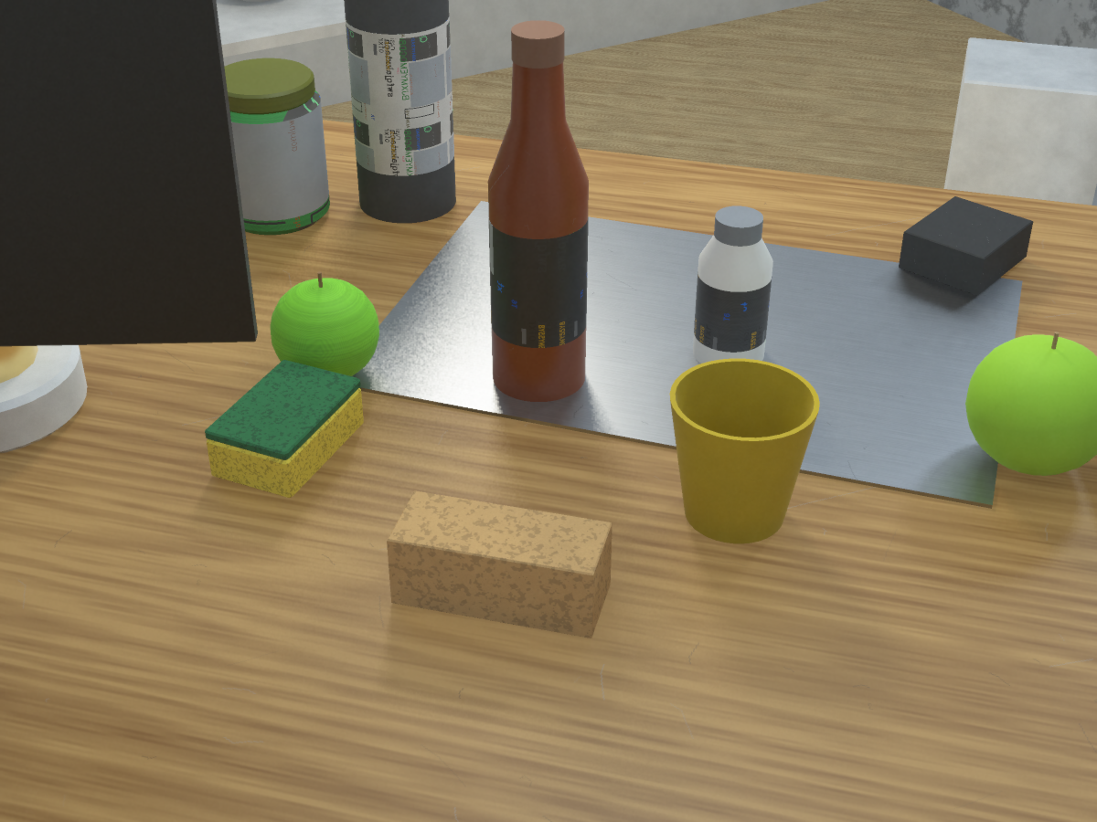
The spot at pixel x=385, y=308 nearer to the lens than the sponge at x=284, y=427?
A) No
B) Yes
A
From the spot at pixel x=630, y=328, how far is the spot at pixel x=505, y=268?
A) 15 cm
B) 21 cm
A
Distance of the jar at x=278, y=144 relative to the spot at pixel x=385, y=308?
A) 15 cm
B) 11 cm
A
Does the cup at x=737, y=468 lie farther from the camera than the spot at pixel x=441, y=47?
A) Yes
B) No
B
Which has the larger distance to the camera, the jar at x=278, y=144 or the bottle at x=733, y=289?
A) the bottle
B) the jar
B
